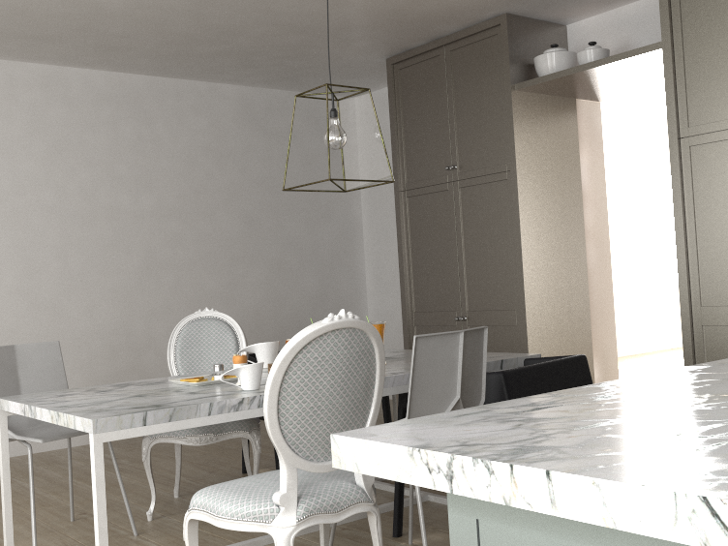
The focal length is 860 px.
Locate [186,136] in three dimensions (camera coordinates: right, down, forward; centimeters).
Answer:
(-122, -93, 585)

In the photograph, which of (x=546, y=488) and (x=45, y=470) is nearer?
(x=546, y=488)

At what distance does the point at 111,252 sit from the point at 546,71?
2897 mm

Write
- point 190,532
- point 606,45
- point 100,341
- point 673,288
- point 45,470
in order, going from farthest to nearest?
point 673,288 → point 100,341 → point 606,45 → point 45,470 → point 190,532

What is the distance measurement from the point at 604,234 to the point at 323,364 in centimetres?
373

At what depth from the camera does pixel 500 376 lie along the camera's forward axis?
270cm

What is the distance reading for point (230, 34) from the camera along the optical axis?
491 cm

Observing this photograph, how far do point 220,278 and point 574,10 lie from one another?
2881 mm

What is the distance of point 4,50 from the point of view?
4930 mm

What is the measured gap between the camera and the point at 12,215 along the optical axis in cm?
510

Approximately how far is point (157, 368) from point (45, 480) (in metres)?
1.42

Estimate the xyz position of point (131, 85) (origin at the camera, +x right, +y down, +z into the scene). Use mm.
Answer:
(-1535, -1235, 5618)

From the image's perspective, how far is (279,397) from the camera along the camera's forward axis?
204cm

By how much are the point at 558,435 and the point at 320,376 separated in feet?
4.07

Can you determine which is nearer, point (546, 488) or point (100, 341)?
point (546, 488)

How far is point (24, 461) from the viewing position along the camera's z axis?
192 inches

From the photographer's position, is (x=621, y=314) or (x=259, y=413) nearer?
(x=259, y=413)

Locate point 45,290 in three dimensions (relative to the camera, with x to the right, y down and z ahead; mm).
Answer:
(-1948, 109, 5197)

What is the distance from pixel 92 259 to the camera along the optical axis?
5.39m

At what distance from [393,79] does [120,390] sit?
3.38 m

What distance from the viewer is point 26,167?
5.17 meters

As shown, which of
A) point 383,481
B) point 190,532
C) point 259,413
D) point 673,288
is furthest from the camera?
point 673,288

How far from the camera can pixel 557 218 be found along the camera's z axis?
504 centimetres
